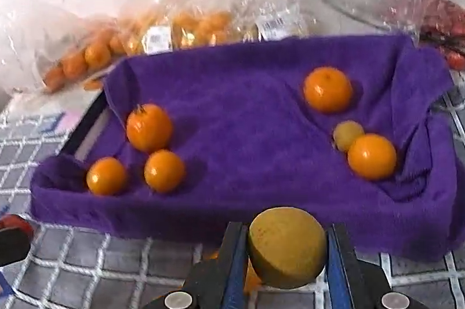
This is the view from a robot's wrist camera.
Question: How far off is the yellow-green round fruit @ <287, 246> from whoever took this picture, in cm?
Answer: about 10.6 centimetres

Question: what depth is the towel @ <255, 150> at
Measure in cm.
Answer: about 29.6 centimetres

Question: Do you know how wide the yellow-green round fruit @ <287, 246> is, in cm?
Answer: about 2.5 centimetres

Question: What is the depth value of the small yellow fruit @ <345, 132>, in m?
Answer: about 0.270 metres

